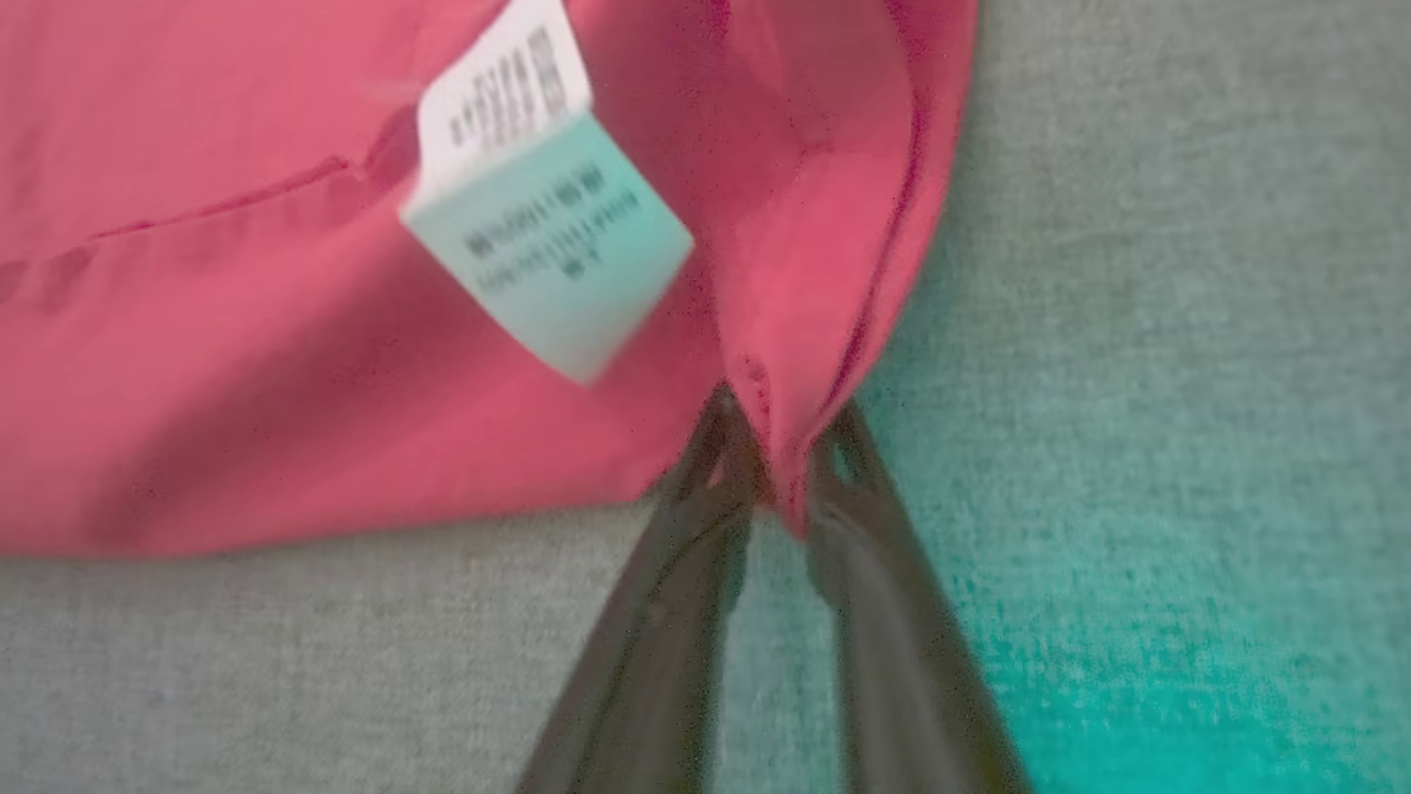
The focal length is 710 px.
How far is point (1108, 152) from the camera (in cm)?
10.2
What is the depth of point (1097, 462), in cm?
9.1
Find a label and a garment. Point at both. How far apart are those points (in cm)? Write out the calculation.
Label: at (538, 210), depth: about 8.2 cm
Garment: at (207, 269), depth: about 13.8 cm
Gap in the image plane: about 8.5 cm
Depth gap = 13.8 - 8.2 = 5.6 cm
Straight-line distance = sqrt(gap in the image plane^2 + depth gap^2) = sqrt(8.5^2 + 5.6^2) = 10.2 cm
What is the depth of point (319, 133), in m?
0.142
